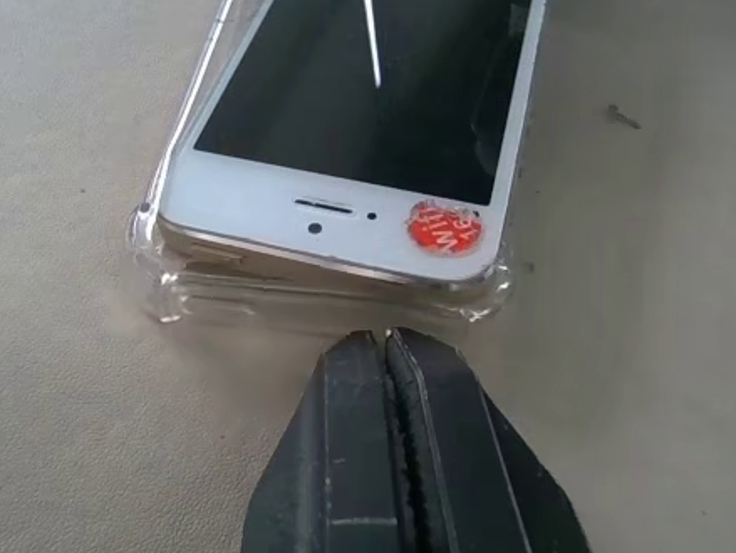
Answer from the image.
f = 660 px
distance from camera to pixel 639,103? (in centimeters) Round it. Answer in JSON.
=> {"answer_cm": 15}
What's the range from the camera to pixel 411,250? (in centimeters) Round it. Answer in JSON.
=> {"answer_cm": 10}
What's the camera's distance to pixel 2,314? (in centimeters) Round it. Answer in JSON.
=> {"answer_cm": 11}
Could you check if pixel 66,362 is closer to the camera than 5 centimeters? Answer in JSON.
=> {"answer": false}
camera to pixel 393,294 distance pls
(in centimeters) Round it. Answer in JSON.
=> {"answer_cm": 10}
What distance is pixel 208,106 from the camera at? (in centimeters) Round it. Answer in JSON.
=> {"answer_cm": 12}
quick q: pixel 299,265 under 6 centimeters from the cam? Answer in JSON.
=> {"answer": false}
